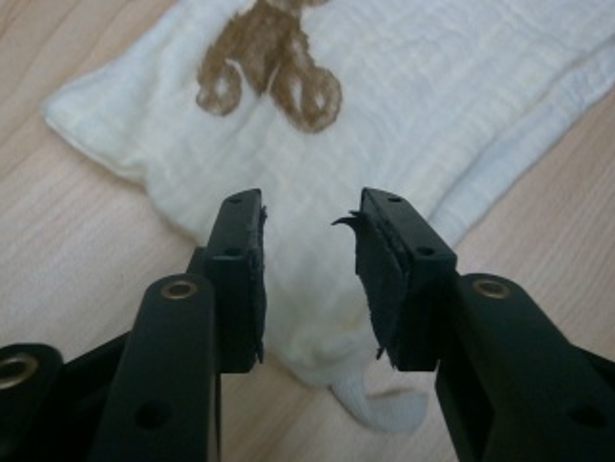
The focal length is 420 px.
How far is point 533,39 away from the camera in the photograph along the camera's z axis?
7.10 inches

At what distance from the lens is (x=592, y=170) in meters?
0.167

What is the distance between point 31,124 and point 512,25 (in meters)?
0.195

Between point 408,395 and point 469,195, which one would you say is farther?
point 469,195

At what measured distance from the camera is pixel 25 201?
0.135 meters

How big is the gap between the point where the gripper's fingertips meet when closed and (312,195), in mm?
40

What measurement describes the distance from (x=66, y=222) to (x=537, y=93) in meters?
0.185

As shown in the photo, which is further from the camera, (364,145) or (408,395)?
(364,145)

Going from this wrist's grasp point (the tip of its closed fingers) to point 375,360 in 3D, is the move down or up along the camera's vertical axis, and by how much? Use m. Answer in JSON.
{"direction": "down", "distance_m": 0.040}

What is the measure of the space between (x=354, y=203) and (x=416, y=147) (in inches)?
1.31

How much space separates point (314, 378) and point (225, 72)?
115 mm

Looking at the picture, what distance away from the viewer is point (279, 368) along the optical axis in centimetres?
13.2

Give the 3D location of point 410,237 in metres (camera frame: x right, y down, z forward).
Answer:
(0.020, 0.001, 0.084)

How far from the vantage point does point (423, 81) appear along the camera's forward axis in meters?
0.167

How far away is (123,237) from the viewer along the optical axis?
0.136 metres

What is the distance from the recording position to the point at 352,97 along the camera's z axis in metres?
0.162

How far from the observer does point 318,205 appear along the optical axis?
14.8 centimetres

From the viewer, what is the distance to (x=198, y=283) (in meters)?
0.075

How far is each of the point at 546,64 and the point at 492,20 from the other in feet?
0.095

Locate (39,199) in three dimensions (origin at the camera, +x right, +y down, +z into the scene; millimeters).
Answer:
(-91, -11, 136)

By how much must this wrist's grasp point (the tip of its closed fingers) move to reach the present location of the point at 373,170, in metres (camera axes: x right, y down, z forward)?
(0.021, -0.024, 0.042)

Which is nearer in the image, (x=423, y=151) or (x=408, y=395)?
(x=408, y=395)

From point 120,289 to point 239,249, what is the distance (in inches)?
2.87

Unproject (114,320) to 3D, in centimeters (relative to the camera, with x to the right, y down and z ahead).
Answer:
(-6.1, 2.8, 12.9)

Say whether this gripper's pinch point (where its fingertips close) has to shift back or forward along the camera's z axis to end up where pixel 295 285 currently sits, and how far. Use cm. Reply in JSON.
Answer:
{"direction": "forward", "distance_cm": 2.7}
